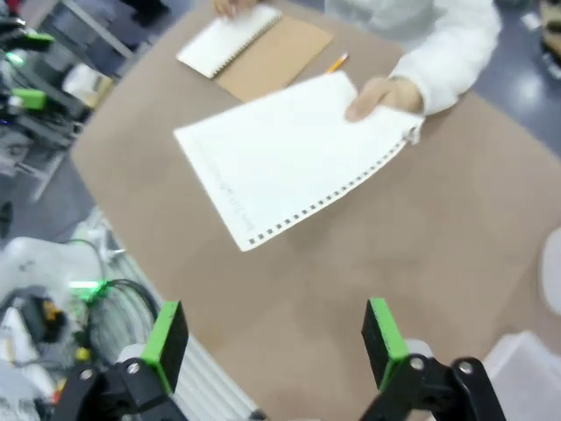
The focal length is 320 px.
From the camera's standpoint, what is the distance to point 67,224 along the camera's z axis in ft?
5.91

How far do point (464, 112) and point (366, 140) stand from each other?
25.5 centimetres

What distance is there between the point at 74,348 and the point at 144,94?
25.36 inches

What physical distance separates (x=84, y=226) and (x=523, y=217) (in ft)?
3.21

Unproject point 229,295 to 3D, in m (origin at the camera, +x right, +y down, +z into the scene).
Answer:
(-0.077, 0.118, 0.466)

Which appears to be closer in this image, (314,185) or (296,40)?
(314,185)

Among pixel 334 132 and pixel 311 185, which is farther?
pixel 334 132

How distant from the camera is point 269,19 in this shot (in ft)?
1.85

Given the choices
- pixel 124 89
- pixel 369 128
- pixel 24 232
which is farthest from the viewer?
pixel 24 232

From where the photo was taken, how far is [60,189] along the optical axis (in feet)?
6.28

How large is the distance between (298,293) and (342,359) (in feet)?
0.36

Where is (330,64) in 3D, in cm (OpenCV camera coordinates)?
(8.7, -26.4, 50.5)

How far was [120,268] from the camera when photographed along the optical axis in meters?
0.72

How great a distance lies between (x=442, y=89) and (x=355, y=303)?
31.7cm

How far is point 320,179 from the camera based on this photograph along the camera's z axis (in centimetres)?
27.4

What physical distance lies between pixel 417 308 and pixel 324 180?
237 mm

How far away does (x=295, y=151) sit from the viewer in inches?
11.38

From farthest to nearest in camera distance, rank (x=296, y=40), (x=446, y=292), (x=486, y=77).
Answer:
1. (x=486, y=77)
2. (x=296, y=40)
3. (x=446, y=292)

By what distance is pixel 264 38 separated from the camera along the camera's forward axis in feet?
1.84

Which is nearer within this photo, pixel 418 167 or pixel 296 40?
pixel 418 167

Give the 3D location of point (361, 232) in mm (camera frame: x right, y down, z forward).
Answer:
(112, 22, 429)

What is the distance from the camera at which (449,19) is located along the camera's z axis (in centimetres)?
39.8

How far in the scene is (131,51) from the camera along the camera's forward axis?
6.844 feet
